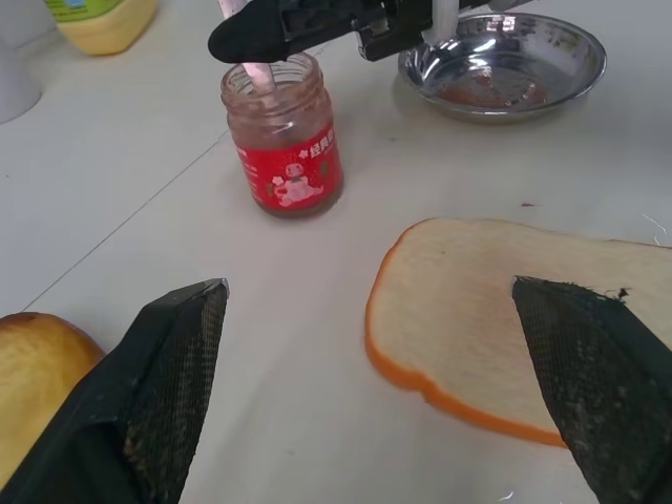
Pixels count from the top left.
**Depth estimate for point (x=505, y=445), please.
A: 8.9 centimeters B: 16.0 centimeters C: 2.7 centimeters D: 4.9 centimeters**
B

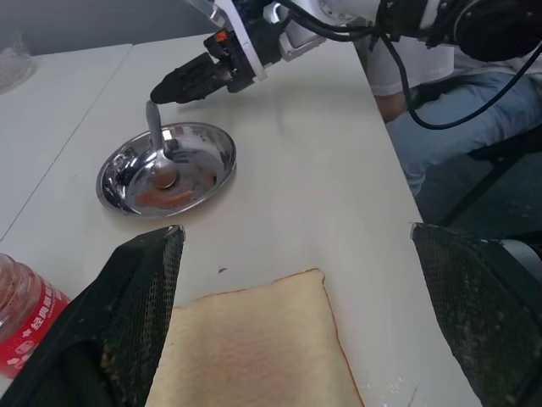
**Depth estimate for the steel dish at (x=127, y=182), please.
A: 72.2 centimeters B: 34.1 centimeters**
B

